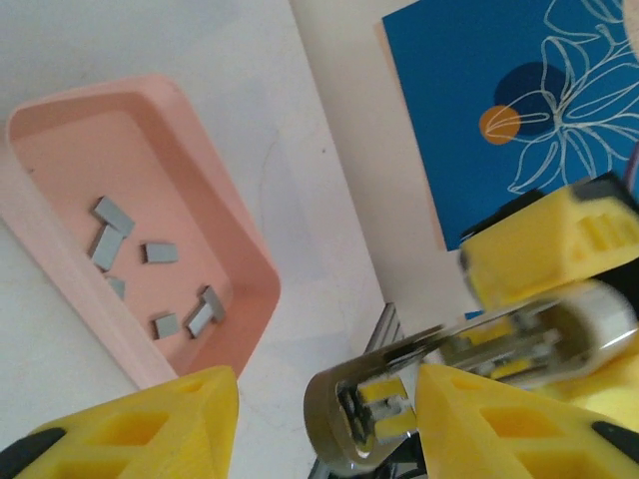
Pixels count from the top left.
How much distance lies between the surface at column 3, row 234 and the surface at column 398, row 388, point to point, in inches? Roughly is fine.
Just about 8 in.
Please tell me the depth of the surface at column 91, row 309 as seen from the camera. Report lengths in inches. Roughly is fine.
It's about 8 in away.
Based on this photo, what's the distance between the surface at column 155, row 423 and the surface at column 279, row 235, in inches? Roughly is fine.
My estimate is 14 in.
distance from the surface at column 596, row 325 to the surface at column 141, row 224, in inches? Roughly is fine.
Just about 10 in.
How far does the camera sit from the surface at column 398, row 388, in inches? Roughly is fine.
It's 5 in away.
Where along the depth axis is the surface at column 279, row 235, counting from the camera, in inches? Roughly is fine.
17 in, roughly.
